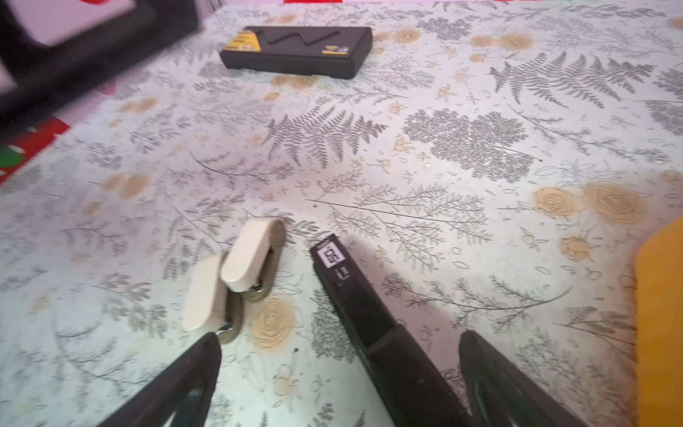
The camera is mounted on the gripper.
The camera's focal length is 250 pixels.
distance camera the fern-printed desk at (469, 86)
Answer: around 29.5cm
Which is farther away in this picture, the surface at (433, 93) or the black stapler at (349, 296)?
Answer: the surface at (433, 93)
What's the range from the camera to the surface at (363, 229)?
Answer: around 22.6cm
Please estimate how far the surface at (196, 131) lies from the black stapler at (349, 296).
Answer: around 32.7cm
